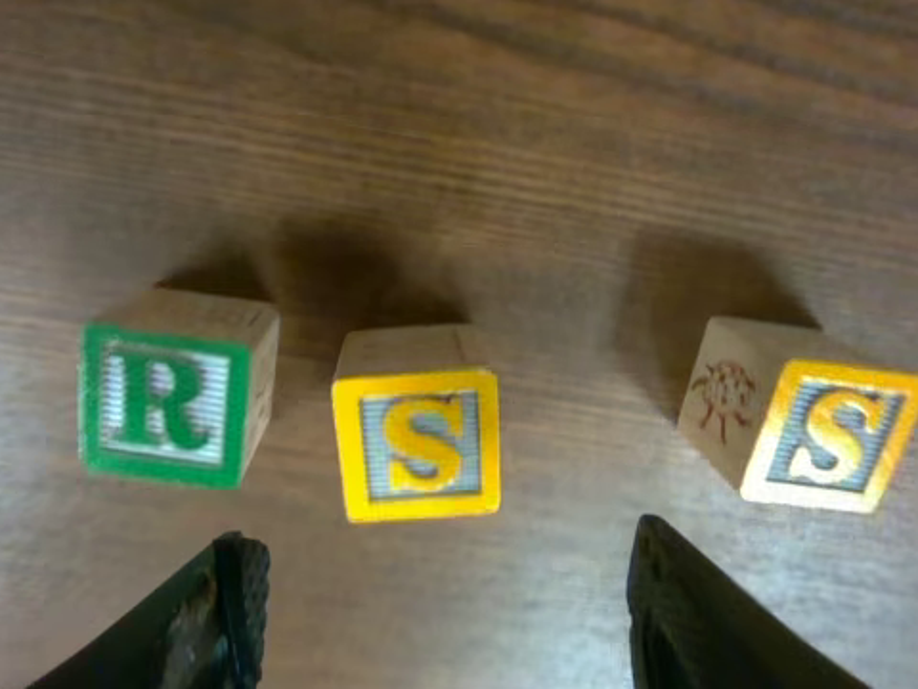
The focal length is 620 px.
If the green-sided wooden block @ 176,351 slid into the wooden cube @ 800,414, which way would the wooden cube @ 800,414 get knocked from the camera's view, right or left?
right
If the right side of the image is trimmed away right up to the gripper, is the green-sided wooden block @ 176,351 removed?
no
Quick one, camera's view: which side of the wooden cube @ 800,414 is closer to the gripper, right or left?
left
